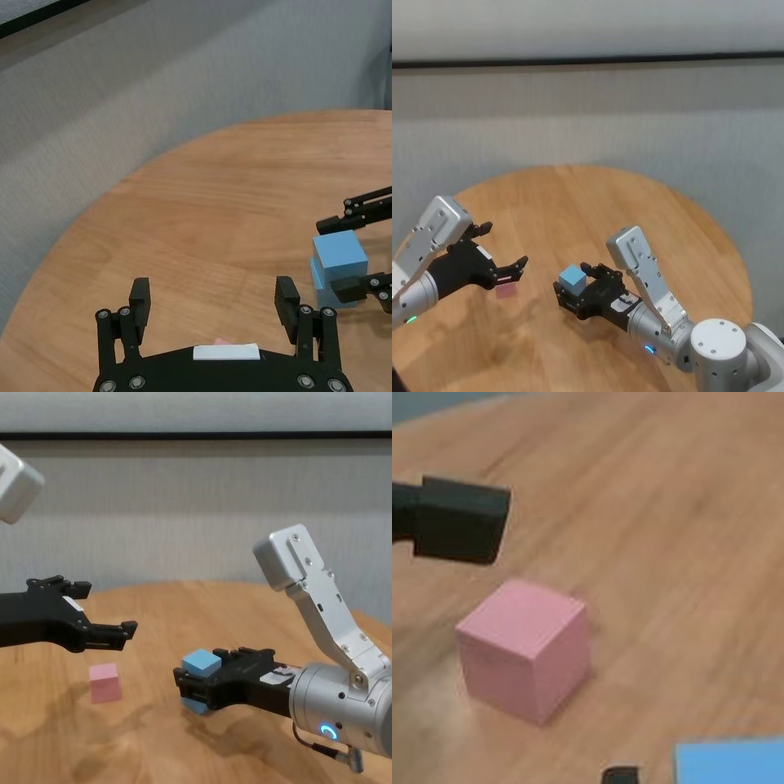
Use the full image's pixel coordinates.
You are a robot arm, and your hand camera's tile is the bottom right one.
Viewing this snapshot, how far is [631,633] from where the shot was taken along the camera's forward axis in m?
0.293

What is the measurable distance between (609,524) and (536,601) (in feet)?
0.312

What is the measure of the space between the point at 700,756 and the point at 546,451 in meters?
0.253

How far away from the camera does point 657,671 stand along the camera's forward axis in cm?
27.7

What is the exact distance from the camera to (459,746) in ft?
0.845

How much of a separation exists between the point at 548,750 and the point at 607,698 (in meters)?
0.028

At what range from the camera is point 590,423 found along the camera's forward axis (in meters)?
0.420

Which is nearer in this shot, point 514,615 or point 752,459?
point 514,615

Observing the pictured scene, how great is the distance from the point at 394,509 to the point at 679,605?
0.158 m

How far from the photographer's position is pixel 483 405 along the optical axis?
44.0cm

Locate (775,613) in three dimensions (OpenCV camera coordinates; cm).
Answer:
(7.1, 1.0, 29.6)

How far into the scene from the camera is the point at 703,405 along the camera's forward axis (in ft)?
1.420

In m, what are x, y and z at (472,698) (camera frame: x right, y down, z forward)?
(-0.038, 0.037, 0.273)

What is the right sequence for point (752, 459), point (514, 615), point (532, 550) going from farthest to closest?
point (752, 459)
point (532, 550)
point (514, 615)

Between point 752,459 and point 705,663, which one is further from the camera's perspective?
point 752,459

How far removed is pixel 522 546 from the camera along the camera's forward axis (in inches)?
13.36

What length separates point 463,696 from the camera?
274 mm

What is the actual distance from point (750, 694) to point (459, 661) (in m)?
0.102

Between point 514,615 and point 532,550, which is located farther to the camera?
point 532,550

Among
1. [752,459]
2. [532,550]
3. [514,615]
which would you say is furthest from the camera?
[752,459]

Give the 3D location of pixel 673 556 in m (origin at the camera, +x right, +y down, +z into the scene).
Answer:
(0.036, -0.013, 0.328)

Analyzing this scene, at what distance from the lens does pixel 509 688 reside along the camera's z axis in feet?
0.844

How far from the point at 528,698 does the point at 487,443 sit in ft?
0.622
